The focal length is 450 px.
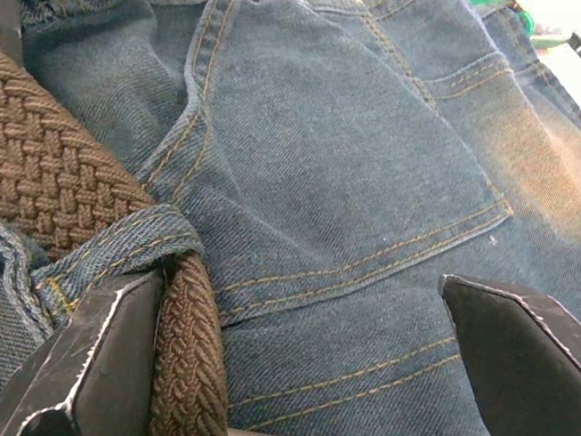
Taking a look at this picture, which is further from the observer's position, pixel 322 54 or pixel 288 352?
pixel 322 54

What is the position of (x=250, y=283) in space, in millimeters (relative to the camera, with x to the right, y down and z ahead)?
(-12, 20, 132)

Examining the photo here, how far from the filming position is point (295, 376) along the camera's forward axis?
0.122m

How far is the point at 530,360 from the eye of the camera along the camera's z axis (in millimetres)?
74

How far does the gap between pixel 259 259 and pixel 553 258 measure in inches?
6.81

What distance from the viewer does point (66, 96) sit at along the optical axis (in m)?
0.136

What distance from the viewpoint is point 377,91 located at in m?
0.225

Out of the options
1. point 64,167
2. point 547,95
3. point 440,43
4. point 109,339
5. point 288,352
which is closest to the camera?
point 109,339

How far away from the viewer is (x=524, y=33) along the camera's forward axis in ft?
1.174

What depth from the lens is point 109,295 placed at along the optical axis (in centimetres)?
7.9

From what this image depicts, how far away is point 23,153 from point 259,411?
0.082 metres

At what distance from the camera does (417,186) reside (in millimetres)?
205

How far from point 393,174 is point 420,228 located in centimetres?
2.8

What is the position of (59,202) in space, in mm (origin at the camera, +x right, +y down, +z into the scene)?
(-51, -3, 99)

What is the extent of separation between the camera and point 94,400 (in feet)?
0.199

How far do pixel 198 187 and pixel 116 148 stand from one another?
26 millimetres

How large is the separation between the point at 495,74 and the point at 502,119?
0.027 m

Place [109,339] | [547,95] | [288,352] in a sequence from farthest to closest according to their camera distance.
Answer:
1. [547,95]
2. [288,352]
3. [109,339]

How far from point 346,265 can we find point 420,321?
1.25 inches

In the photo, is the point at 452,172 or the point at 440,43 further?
the point at 440,43

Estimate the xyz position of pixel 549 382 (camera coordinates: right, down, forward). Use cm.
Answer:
(4.0, 2.6, 6.9)

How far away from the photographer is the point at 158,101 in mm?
148

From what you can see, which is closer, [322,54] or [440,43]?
[322,54]
